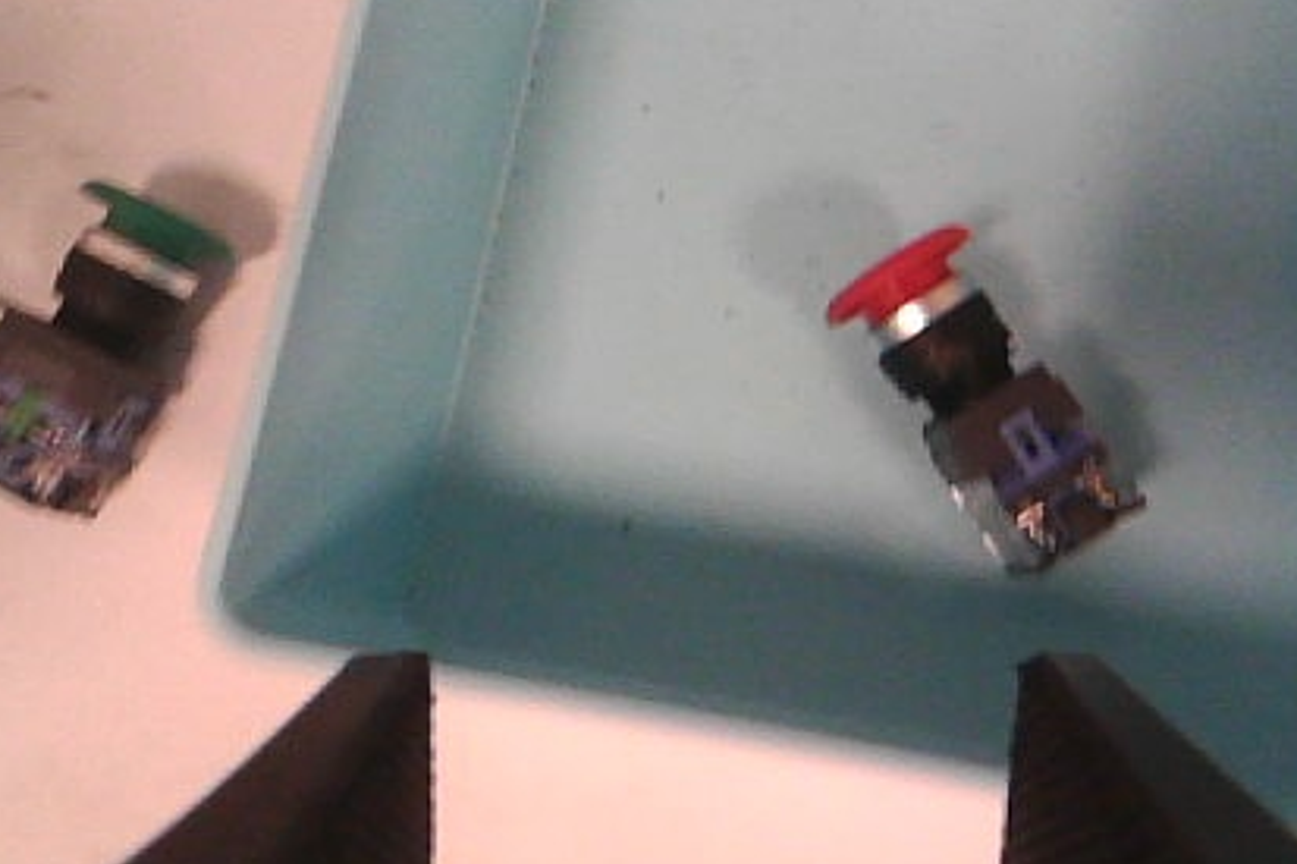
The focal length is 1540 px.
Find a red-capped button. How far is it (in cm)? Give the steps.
Pixel: (912, 271)
Endpoints: (830, 323), (968, 235)
Apparent size = sqrt((968 - 830)**2 + (323 - 235)**2) = 164 px
True size ~ 3.6 cm
Depth = focal length * true size / apparent size = 1540 * 3.6 / 164 = 33.8 cm
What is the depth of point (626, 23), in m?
0.400
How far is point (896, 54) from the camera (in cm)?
39.3
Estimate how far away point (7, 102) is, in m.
0.410
